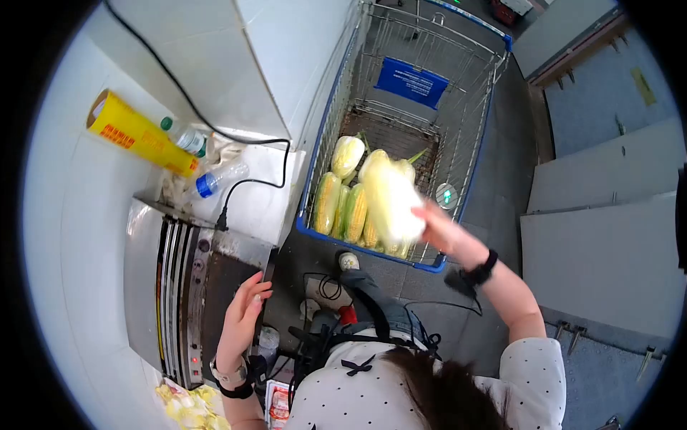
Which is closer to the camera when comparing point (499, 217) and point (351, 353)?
point (351, 353)

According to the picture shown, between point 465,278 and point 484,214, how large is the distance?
4.660 feet

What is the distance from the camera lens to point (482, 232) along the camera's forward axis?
1.504 m

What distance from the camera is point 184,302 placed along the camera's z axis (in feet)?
1.166

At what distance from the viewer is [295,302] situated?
1.289 m

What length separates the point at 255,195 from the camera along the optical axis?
54.3cm

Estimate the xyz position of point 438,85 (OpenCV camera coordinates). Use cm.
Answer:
(31.0, -53.1, 71.2)

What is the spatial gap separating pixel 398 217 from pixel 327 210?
0.333 meters

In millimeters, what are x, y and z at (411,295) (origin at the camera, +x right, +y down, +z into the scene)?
(334, 484, 1322)

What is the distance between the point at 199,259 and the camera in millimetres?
403

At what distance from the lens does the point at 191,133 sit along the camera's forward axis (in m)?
0.392

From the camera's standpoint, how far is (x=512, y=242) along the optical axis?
143.0cm

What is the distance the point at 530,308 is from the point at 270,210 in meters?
0.623

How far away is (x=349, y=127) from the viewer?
0.920 m

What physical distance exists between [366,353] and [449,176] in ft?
2.041

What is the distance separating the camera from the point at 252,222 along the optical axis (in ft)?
1.777

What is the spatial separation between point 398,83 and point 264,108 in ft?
1.751

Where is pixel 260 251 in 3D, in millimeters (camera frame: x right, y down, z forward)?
(-222, 71, 456)

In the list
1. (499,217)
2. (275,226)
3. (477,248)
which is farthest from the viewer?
(499,217)

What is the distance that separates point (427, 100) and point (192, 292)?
103.4cm

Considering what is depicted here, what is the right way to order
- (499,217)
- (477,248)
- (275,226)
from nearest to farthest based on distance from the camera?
(477,248) → (275,226) → (499,217)

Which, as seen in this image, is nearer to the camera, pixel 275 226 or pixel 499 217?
pixel 275 226
